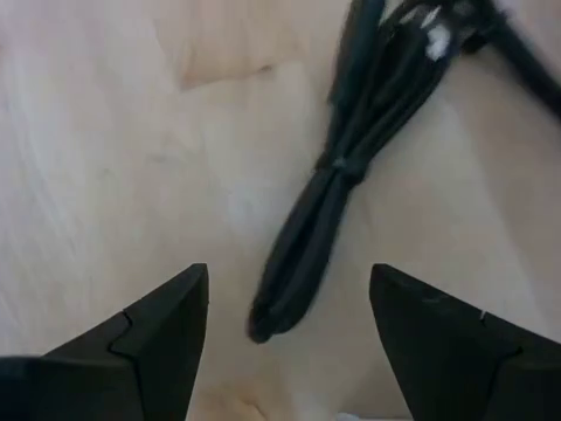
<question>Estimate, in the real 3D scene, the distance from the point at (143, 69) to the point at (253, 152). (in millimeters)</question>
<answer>48</answer>
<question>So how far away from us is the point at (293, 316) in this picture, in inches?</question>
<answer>4.5</answer>
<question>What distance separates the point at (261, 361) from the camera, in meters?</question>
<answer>0.121</answer>
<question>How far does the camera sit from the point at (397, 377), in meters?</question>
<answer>0.092</answer>
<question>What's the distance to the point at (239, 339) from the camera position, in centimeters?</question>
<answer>12.1</answer>
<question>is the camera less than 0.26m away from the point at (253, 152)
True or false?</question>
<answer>True.</answer>
